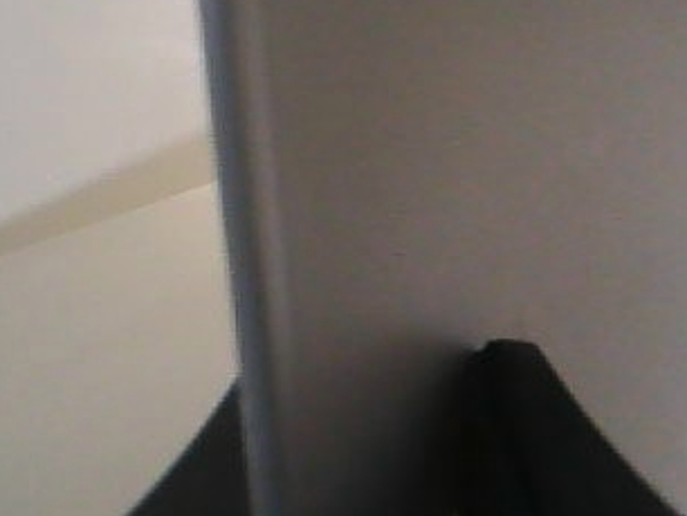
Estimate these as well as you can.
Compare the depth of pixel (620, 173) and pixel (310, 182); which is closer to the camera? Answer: pixel (310, 182)
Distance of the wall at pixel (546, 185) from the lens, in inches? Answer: 5.8
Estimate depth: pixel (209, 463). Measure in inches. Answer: 3.7
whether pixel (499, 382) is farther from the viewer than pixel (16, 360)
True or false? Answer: false
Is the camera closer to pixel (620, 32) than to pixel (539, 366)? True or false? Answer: false
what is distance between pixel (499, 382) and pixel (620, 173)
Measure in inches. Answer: 3.7
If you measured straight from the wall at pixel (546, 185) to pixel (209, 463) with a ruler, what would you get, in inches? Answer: 2.8
